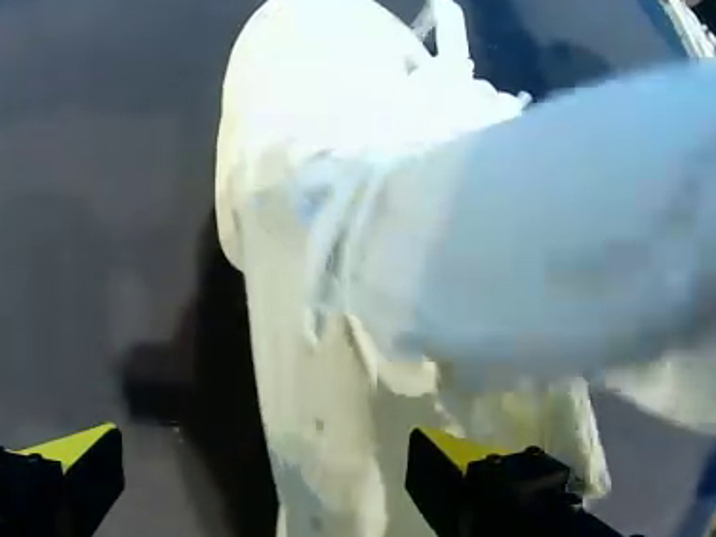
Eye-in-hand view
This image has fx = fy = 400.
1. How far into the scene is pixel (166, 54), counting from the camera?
around 17 cm
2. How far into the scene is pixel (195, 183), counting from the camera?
around 17 cm
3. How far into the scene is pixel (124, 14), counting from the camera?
around 17 cm
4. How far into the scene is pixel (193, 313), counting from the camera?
around 16 cm
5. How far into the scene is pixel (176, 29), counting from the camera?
around 17 cm
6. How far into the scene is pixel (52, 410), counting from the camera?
around 14 cm
